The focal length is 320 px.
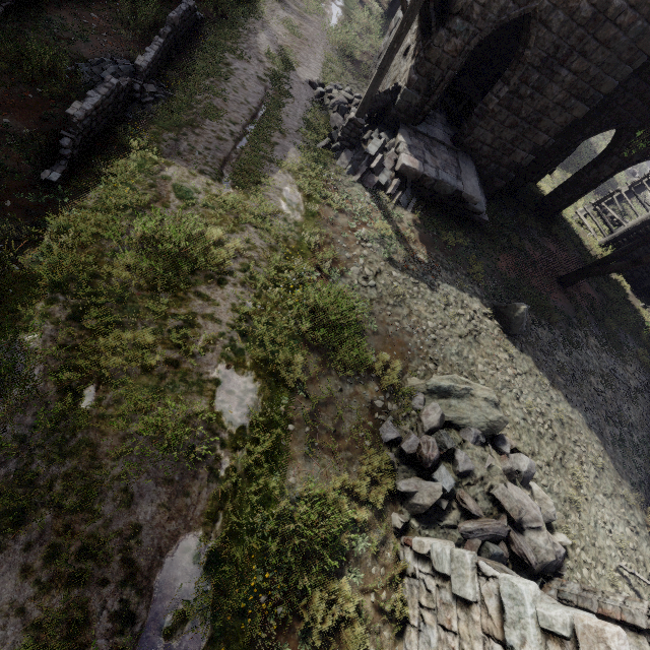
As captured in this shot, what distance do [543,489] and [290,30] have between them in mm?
18896

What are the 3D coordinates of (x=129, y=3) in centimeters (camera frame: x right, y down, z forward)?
(-589, -969, 980)

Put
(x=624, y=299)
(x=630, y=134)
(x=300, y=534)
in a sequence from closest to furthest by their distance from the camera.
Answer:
1. (x=300, y=534)
2. (x=630, y=134)
3. (x=624, y=299)

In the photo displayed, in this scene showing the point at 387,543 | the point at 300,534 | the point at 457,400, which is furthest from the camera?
the point at 457,400

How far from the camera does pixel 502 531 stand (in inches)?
232

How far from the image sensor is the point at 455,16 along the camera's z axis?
9227 millimetres

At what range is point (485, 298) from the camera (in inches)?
424

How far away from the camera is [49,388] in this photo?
465 centimetres

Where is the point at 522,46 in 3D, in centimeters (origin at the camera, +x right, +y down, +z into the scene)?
(597, -842, 982)

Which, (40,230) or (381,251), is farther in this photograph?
(381,251)

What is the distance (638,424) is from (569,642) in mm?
12291

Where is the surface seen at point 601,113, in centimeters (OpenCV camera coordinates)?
(1048, -802, 1231)

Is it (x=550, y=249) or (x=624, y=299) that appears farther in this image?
(x=624, y=299)

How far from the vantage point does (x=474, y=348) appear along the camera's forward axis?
9.31 m

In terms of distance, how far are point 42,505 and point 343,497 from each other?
422 centimetres

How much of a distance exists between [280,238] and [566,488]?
967cm

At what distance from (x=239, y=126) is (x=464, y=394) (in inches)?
377

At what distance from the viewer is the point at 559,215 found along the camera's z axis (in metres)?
17.8

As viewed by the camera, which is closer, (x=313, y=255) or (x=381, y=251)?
(x=313, y=255)

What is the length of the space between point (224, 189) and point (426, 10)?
8.63 metres

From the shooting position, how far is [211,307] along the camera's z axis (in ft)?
20.9

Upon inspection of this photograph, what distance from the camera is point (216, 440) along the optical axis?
205 inches

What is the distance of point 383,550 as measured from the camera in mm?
5566
